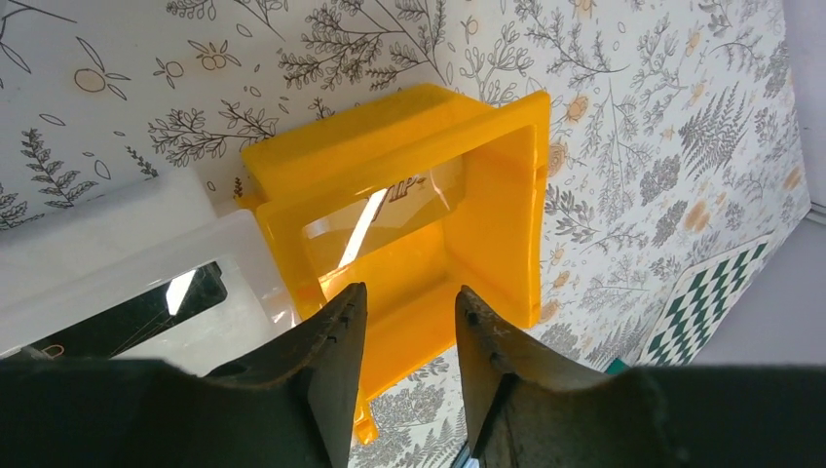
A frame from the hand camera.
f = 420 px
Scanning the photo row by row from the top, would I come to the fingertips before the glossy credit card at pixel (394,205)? no
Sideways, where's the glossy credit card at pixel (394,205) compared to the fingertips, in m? 0.008 metres to the left
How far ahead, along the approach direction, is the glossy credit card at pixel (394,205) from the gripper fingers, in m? approx. 0.061 metres
